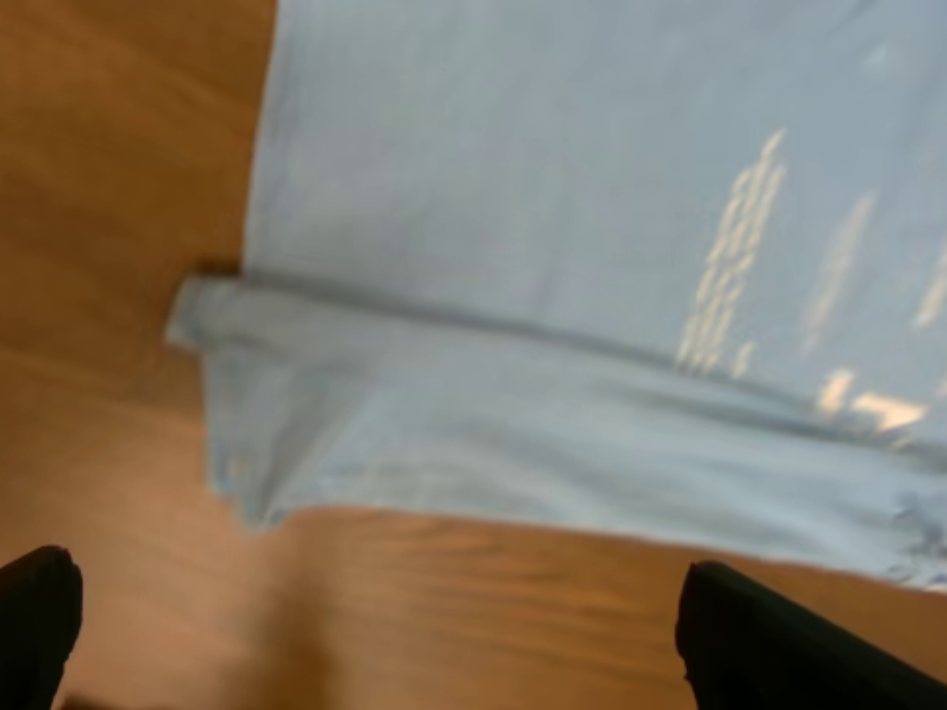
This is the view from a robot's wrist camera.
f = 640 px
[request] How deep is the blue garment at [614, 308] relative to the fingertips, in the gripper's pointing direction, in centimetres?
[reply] 25.6 centimetres
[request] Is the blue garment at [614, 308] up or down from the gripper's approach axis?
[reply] down
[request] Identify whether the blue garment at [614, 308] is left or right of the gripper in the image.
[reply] right
